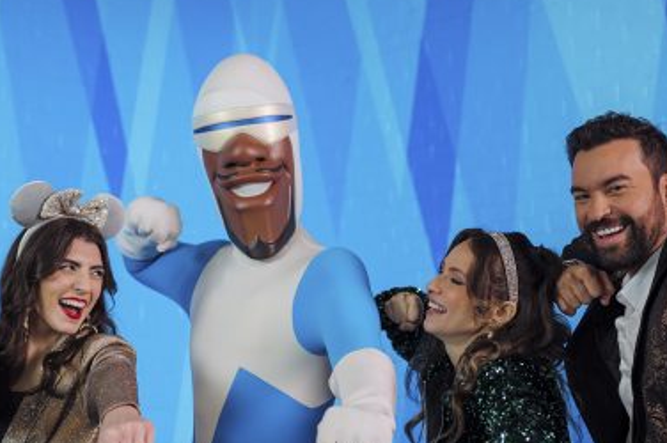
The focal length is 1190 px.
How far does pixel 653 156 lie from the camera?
2.35 metres

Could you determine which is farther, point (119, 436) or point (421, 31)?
point (421, 31)

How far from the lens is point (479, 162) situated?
12.0 ft

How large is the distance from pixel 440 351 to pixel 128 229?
76cm

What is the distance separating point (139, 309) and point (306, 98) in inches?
36.2

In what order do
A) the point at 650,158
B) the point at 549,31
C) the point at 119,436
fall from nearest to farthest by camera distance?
the point at 119,436 < the point at 650,158 < the point at 549,31

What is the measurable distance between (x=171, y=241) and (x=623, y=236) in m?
1.01

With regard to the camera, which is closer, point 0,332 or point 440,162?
point 0,332

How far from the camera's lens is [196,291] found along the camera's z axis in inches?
103

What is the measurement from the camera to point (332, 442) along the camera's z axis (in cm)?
197

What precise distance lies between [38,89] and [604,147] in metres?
1.97

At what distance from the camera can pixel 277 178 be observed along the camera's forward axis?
247 cm

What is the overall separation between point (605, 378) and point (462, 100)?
5.02 ft

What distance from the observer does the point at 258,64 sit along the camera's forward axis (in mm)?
2578

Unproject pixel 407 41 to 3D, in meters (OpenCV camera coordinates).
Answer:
(0.24, -0.58, 3.87)

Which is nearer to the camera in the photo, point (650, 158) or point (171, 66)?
point (650, 158)

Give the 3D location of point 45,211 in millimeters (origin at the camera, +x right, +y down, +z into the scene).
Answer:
(-621, -21, 2548)

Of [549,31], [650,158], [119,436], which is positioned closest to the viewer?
[119,436]

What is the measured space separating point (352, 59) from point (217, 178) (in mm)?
1593

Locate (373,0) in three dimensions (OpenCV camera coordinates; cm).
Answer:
(13, -72, 396)

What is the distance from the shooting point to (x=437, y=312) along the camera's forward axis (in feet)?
8.41

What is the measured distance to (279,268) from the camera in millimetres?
2480

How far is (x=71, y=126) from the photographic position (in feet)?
12.4
